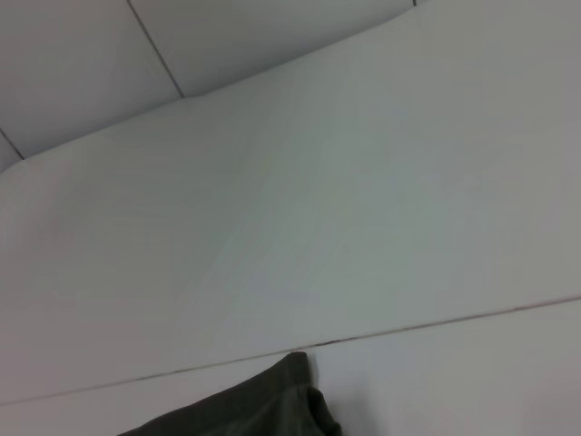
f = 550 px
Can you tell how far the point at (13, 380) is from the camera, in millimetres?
I'd say 461 millimetres.
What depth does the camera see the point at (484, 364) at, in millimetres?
It's roughly 288 millimetres from the lens.
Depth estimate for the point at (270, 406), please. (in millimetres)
It's roughly 307 millimetres from the lens.
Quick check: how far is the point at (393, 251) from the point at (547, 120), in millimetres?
169 millimetres or so.
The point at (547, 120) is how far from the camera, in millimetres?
Depth: 435 millimetres.
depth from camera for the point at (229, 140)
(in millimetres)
684 millimetres, roughly.
